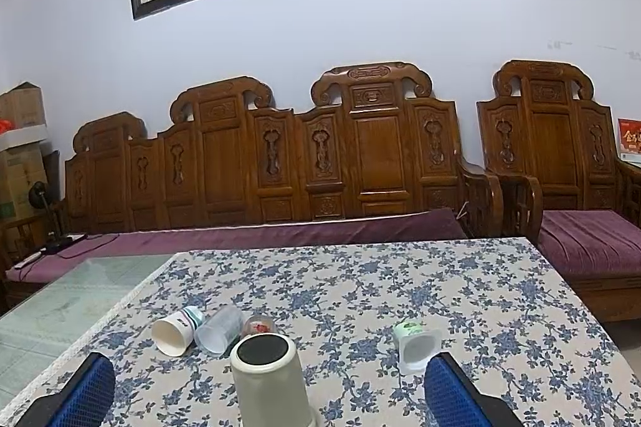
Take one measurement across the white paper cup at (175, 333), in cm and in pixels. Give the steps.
Real size ≈ 9.5 cm
Opposite edges: (155, 344), (203, 320)
Size in pixels = sqrt((203 - 155)^2 + (344 - 320)^2) = 54 px
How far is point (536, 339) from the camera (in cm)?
48.8
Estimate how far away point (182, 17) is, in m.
1.618
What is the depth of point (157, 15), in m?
1.646
